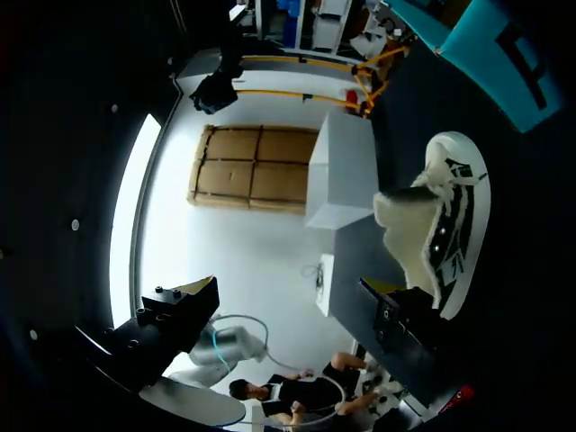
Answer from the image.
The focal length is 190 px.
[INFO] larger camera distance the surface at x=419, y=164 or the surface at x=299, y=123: surface at x=299, y=123
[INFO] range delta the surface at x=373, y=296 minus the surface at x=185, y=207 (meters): -1.57
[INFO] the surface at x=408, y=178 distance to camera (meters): 0.32
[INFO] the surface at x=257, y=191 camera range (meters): 1.57
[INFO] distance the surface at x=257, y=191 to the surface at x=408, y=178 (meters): 1.34
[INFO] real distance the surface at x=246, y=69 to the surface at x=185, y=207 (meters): 1.65
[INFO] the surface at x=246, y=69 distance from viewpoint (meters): 1.66
